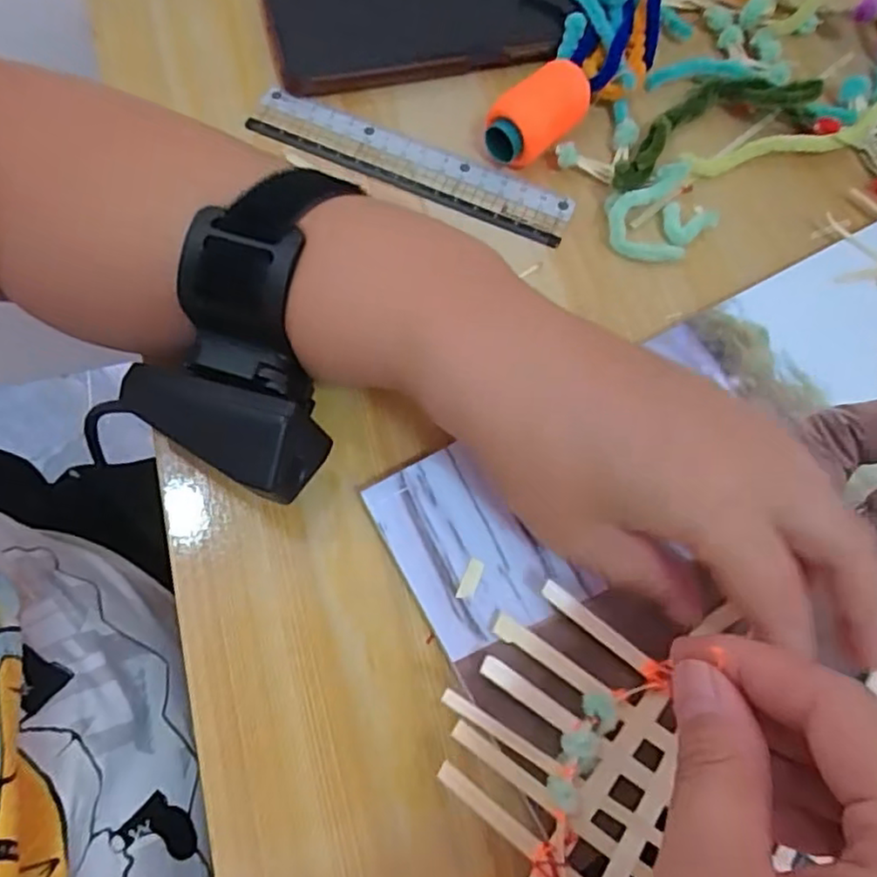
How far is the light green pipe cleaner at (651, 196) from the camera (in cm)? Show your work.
Opposite edges: (622, 257), (711, 211)
Real size ≈ 4.5 cm
Size in pixels = sqrt((711 - 622)^2 + (257 - 211)^2) = 100 px
Focal length ≈ 650 px
Depth = focal length * real size / size in pixels = 650 * 4.5 / 100 = 29.2 cm
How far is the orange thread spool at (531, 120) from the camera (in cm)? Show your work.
Opposite edges: (488, 153), (584, 73)
Real size ≈ 5.8 cm
Size in pixels = sqrt((584 - 488)^2 + (153 - 73)^2) = 125 px
Depth = focal length * real size / size in pixels = 650 * 5.8 / 125 = 30.2 cm
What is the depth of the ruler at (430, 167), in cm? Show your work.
Opposite edges: (258, 107), (567, 225)
Real size ≈ 15.7 cm
Size in pixels = sqrt((567 - 258)^2 + (225 - 107)^2) = 331 px
Depth = focal length * real size / size in pixels = 650 * 15.7 / 331 = 30.8 cm
